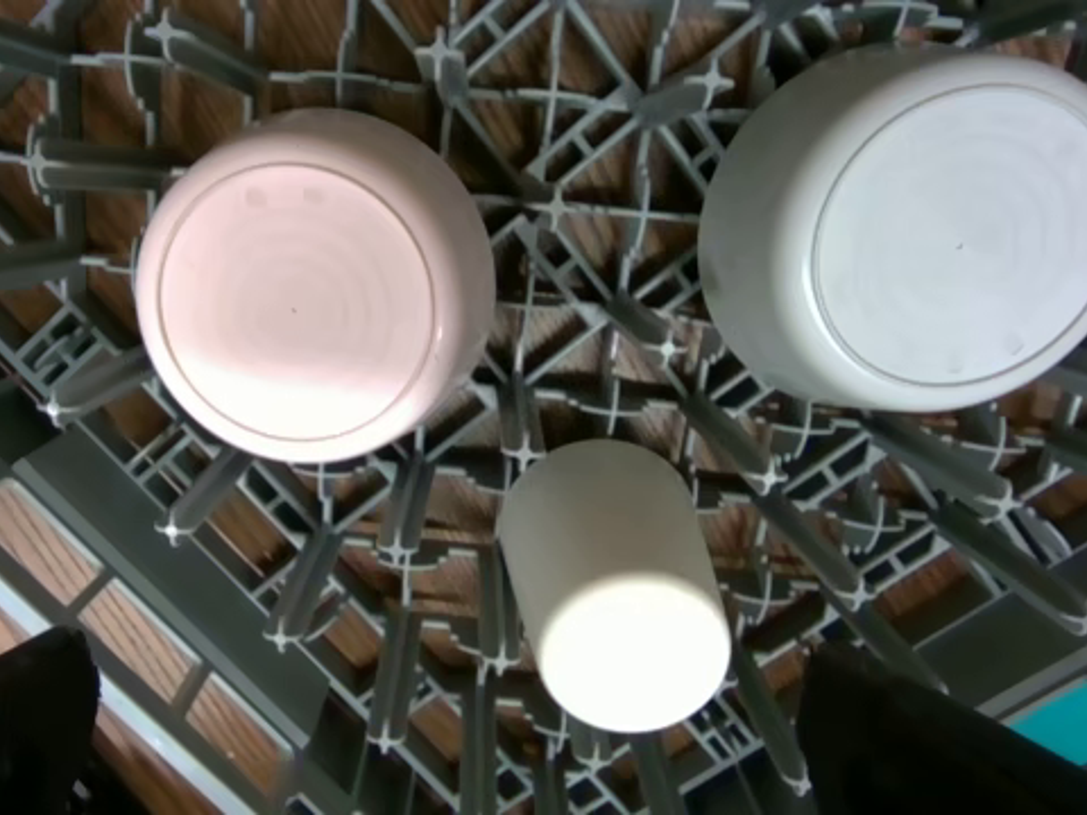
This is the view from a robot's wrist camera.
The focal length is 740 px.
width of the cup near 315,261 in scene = 10.9 cm
